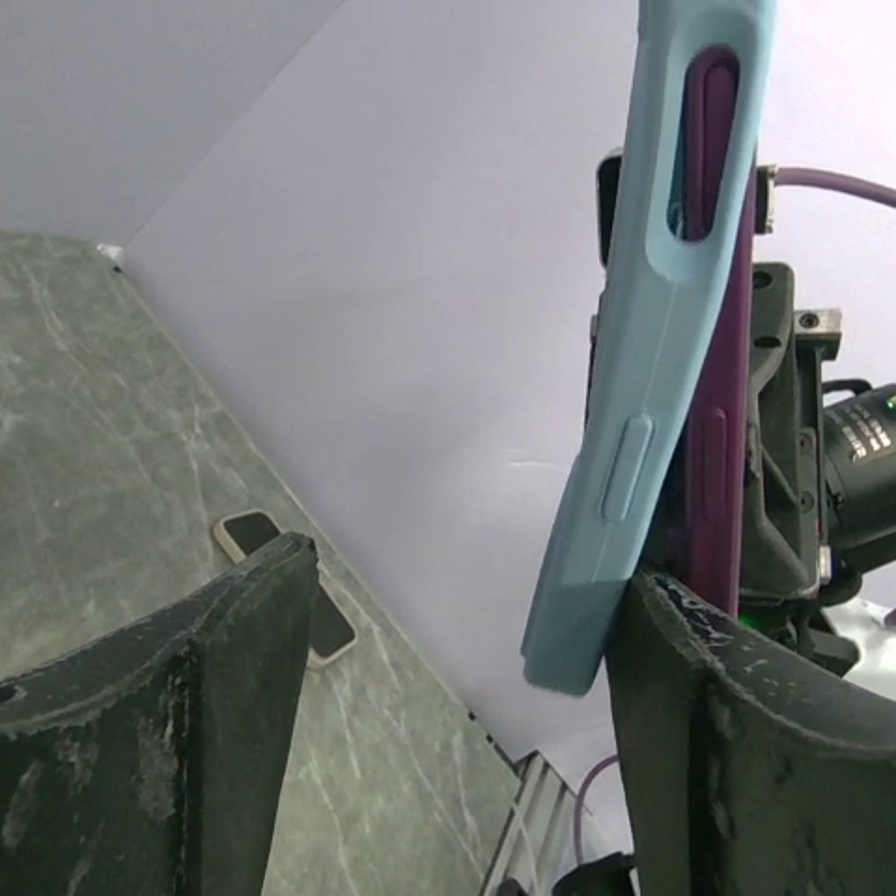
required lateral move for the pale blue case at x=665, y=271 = Right
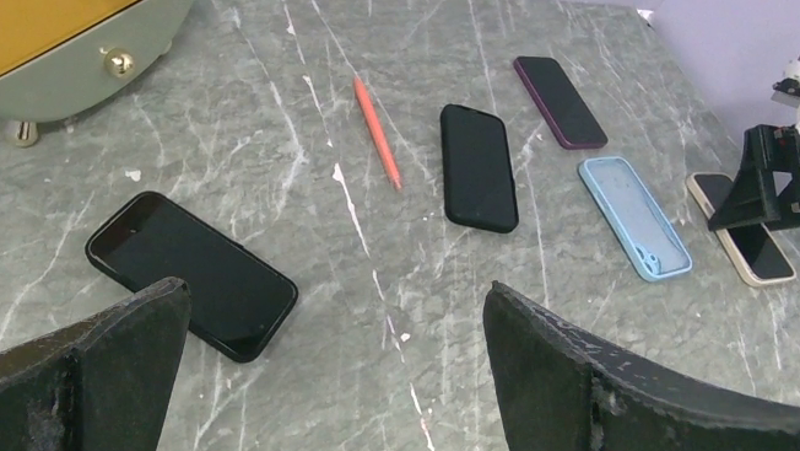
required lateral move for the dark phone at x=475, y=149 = Right
